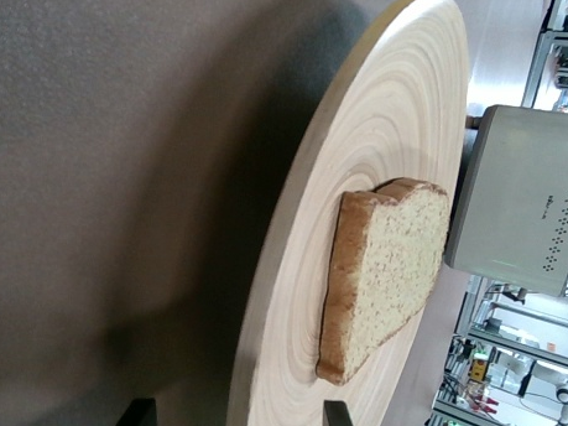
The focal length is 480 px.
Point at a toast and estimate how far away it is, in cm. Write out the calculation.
Position in the image: (382, 269)
Opposite edges: (367, 358), (401, 177)
Size in the image = √((401 - 367)² + (358 - 177)²) = 184 px
Real size ≈ 11.8 cm
Depth = focal length · real size / size in the image = 480 · 11.8 / 184 = 30.8 cm
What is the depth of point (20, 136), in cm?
11.0
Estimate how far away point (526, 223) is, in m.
0.65
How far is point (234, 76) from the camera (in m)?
0.17
